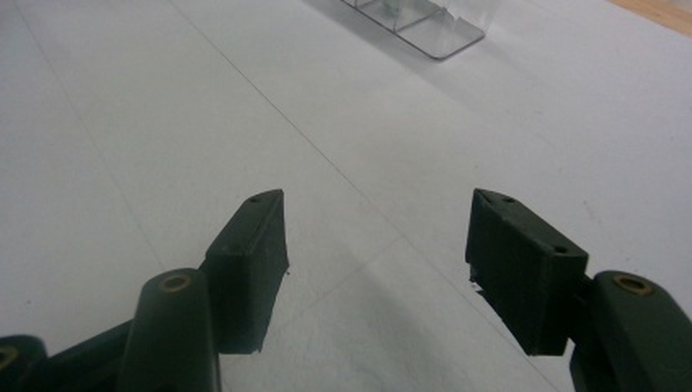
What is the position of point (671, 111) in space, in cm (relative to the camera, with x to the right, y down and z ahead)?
(20.6, -5.3, 22.3)

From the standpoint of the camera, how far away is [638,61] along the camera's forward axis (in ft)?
0.828

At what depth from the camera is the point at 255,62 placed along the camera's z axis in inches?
9.15

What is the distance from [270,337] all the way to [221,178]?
83 millimetres

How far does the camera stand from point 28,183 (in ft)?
0.561

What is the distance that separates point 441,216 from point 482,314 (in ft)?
0.157

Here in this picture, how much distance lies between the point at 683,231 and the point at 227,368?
0.218 meters

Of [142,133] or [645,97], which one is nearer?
[142,133]

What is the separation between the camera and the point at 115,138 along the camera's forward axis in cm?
19.0

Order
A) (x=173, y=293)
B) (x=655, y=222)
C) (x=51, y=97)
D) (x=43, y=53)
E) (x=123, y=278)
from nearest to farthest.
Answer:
(x=173, y=293)
(x=123, y=278)
(x=655, y=222)
(x=51, y=97)
(x=43, y=53)

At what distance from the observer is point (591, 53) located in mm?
255

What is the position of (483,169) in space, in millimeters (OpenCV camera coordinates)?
(74, -14, 189)

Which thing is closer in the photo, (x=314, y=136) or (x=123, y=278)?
(x=123, y=278)

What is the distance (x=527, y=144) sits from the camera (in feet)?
0.659

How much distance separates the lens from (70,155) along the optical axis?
0.598ft

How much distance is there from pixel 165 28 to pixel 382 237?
218 millimetres

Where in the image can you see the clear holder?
[420,20]

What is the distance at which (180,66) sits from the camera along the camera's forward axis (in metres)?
0.227
